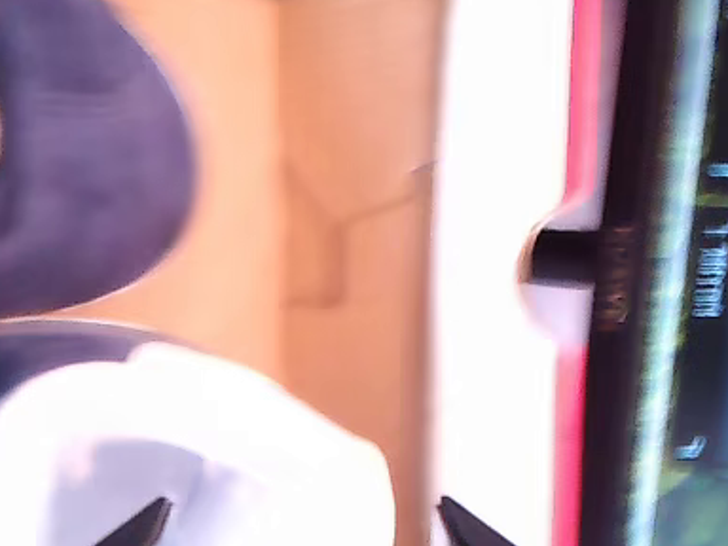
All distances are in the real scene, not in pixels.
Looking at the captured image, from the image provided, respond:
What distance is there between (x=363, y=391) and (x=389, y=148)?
8.0cm

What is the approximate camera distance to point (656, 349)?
26.3 cm

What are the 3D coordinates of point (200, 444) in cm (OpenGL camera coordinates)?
(-3.6, -3.8, -18.4)

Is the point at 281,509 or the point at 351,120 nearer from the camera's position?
the point at 281,509

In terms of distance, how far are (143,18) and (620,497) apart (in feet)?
0.662

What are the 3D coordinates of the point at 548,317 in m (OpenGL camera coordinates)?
(0.052, -0.013, -0.247)

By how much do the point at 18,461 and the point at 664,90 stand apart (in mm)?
201

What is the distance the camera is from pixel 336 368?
11.49 inches

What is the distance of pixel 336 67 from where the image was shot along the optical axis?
274mm

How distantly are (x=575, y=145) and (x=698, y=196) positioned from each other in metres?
0.046

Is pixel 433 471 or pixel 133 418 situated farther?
pixel 433 471

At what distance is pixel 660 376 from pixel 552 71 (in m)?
0.097

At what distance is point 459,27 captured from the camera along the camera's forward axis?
24.4cm

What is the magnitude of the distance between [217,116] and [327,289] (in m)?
0.066

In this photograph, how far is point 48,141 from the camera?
0.566 ft

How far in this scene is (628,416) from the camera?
266mm

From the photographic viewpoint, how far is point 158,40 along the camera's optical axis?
0.255 m

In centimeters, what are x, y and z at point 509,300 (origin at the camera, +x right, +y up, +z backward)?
(4.0, -0.8, -24.1)

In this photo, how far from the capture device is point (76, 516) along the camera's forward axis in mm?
163

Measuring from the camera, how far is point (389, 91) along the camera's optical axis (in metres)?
0.262
